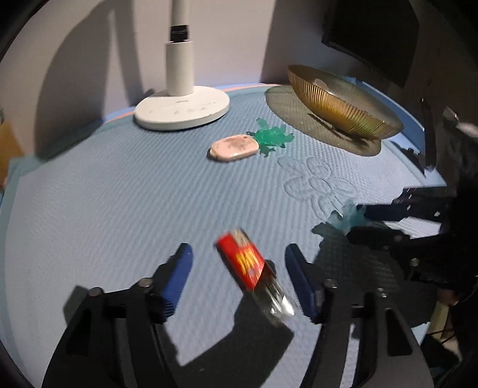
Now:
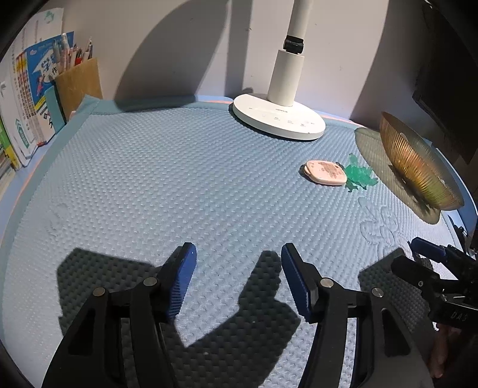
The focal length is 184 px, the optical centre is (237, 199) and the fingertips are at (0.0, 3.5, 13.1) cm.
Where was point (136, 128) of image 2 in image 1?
[59, 174]
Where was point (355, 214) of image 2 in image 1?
[277, 177]
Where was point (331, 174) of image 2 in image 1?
[239, 147]
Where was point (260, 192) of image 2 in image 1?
[172, 192]
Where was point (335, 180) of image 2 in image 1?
[245, 151]
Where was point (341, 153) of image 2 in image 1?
[251, 120]
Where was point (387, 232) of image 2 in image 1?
[319, 182]
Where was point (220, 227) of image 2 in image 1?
[145, 240]
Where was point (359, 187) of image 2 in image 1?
[276, 148]
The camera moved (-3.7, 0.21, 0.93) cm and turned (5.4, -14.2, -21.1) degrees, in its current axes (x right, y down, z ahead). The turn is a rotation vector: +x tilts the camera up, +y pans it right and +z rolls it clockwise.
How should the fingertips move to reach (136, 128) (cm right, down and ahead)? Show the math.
Same point in image 1: (59, 174)
Lens distortion: too large to triangulate
Depth by eye ≈ 20.9 cm
Right of the camera ≈ -13.8 cm
Down from the camera ≈ -9.7 cm
From the fingertips = (right, down, depth) - fingertips = (-13.8, -9.7, 20.9) - (0.0, 3.5, 13.1) = (-13.8, -13.2, 7.8) cm
Is that point where the fingertips would close? no
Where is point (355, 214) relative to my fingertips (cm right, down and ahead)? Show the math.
Same point in image 1: (277, 177)
Lens distortion: too large to triangulate
Depth by eye ≈ 16.6 cm
Right of the camera ≈ 12.6 cm
Down from the camera ≈ 1.6 cm
From the fingertips = (right, down, depth) - fingertips = (12.6, 1.6, 16.6) - (0.0, 3.5, 13.1) = (12.6, -1.9, 3.5) cm
Is that point where the fingertips would close? no
